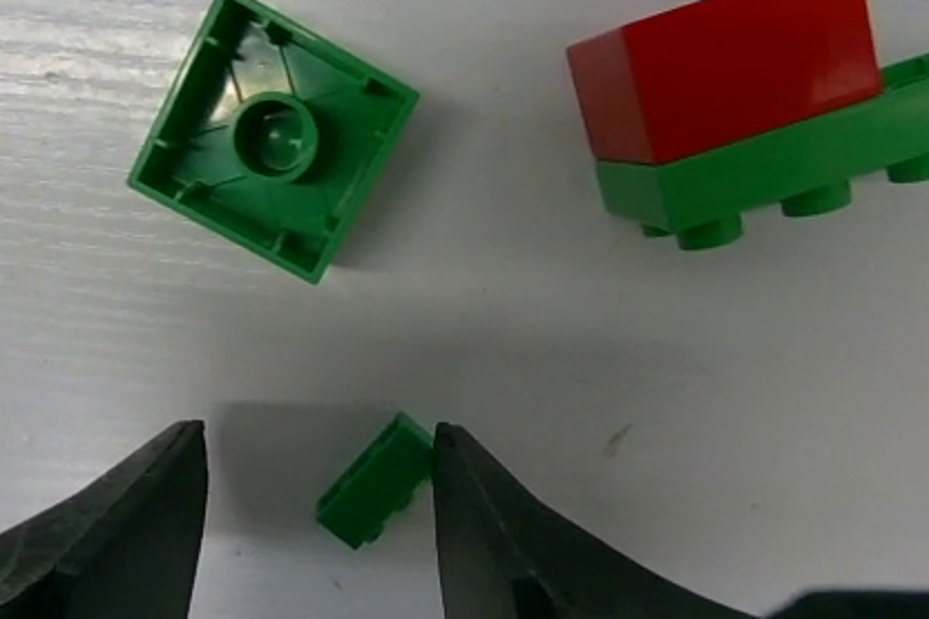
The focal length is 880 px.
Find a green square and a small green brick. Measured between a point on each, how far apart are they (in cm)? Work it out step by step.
Green square: pixel (278, 128), depth ≈ 13.2 cm
Small green brick: pixel (387, 474), depth ≈ 15.7 cm
Gap across the image ≈ 5.9 cm
Depth gap = 15.7 − 13.2 = 2.5 cm
Straight-line distance = √(gap across the image² + depth gap²) = √(5.9² + 2.5²) = 6.4 cm
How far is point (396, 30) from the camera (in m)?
0.143
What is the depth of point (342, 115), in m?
0.131
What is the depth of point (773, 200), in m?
0.120
